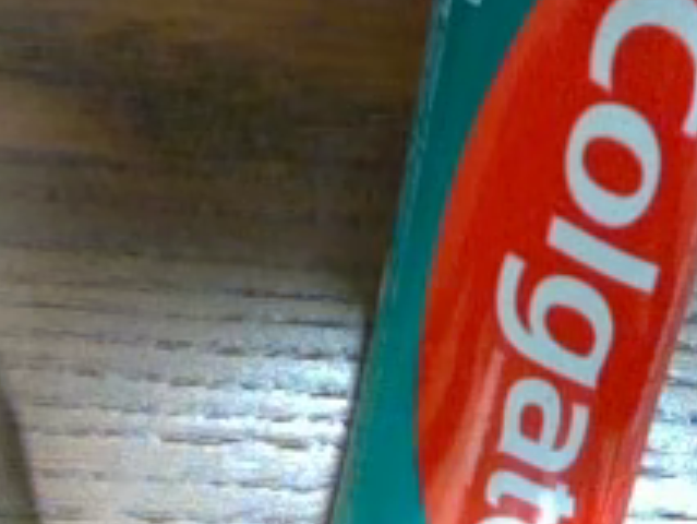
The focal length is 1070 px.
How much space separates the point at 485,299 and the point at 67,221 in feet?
0.128

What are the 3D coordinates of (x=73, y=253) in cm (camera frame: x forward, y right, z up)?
(9.2, -2.3, 0.1)

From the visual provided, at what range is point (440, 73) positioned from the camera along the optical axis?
0.067 meters

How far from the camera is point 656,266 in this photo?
0.215ft

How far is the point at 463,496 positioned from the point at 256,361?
26 mm

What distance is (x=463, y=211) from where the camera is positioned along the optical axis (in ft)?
0.220

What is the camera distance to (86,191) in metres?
0.089

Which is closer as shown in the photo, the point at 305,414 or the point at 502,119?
the point at 502,119

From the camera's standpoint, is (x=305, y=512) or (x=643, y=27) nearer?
(x=643, y=27)

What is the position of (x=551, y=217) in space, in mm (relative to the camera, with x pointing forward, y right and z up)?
(64, 12, 3)

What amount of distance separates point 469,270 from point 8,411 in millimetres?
51

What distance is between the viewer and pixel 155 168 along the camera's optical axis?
8.7 cm

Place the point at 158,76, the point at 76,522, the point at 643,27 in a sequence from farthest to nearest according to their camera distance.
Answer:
the point at 76,522 → the point at 158,76 → the point at 643,27

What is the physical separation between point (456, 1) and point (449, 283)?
18 mm

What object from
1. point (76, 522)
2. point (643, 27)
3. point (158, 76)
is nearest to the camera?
point (643, 27)

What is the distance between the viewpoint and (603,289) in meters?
0.066

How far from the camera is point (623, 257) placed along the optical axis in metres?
0.065

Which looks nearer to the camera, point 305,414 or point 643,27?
point 643,27

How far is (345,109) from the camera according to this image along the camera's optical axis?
0.083 meters

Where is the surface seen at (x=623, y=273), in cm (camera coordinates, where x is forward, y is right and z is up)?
(6.5, 1.7, -0.1)

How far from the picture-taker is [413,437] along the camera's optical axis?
3.01 inches
